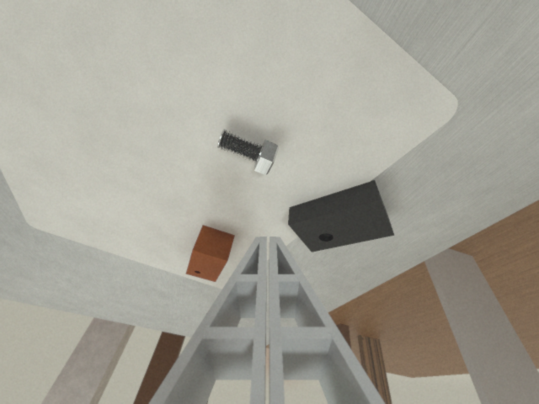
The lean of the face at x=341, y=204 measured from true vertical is 1 degree.
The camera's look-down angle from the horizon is 43 degrees.
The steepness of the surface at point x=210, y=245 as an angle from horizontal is 90 degrees.
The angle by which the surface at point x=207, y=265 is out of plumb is 90 degrees.
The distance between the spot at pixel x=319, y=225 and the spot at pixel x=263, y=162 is 9.0 centimetres.
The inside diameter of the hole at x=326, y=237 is 1.5 centimetres.
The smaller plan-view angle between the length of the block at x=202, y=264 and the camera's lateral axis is 68 degrees.
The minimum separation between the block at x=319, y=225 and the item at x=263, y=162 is 6.1 centimetres.
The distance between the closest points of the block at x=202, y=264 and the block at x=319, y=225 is 9.0 centimetres.
